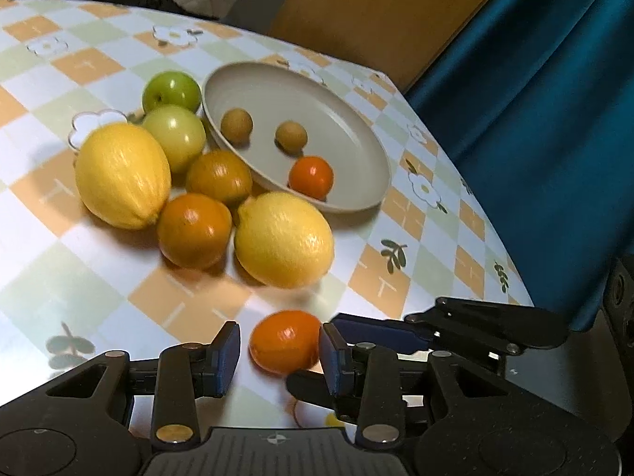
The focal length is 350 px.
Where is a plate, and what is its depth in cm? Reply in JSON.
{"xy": [333, 128], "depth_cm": 36.5}
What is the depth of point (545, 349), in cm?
14.2
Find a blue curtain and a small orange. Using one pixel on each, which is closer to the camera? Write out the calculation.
Blue curtain: pixel (543, 95), depth ~ 45.0 cm
Small orange: pixel (283, 341), depth ~ 17.5 cm
Compare the depths: 17.5 < 45.0
Closer to the camera: small orange
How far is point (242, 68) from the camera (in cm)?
32.1
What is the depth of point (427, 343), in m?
0.177
